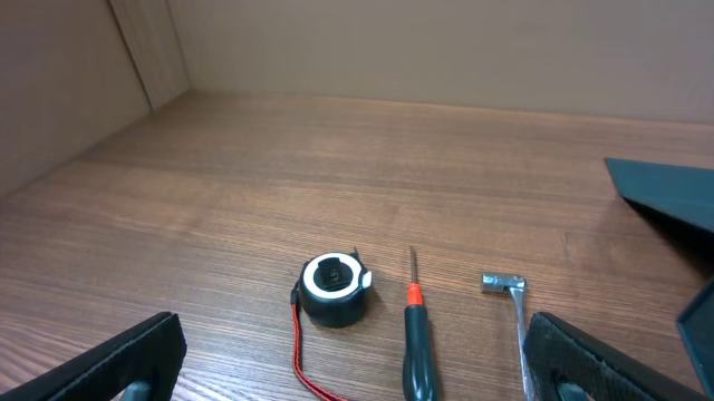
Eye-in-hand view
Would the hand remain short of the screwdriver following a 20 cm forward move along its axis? no
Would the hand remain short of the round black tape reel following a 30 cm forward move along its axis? no
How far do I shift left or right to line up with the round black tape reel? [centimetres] 1.6 cm to the left
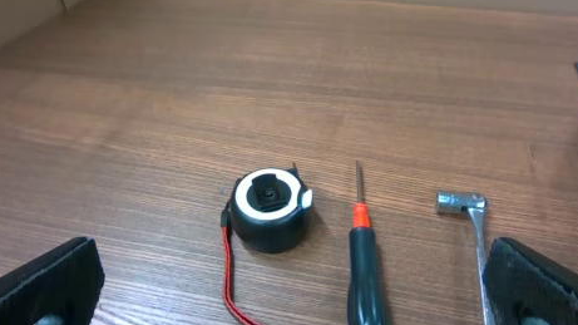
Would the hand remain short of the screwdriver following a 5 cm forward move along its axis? yes
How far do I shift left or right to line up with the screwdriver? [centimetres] 3.9 cm to the right
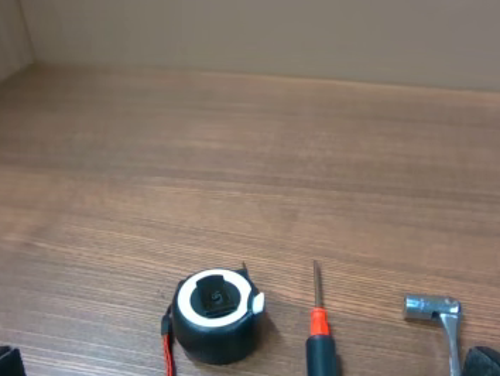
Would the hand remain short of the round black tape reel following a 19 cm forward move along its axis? no
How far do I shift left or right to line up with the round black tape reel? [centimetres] 1.6 cm to the left
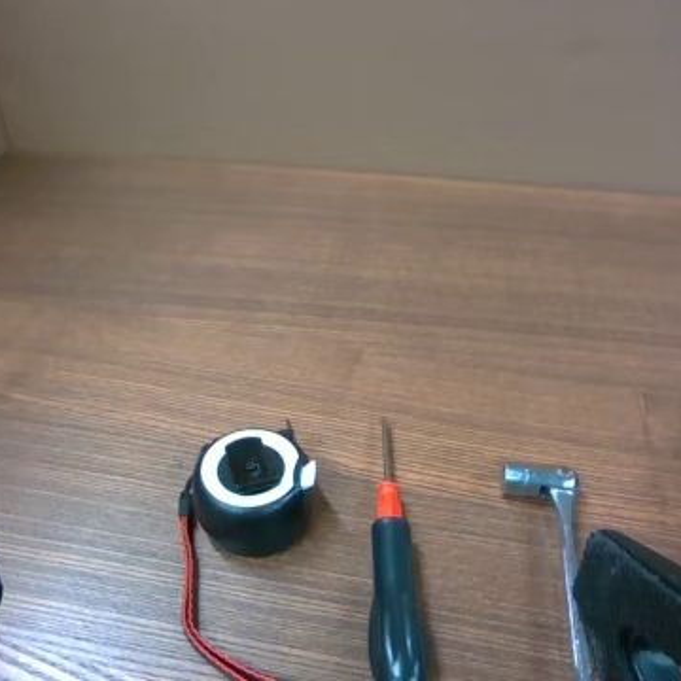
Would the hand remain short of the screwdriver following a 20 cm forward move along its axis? no
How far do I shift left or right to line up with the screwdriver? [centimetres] 3.8 cm to the right
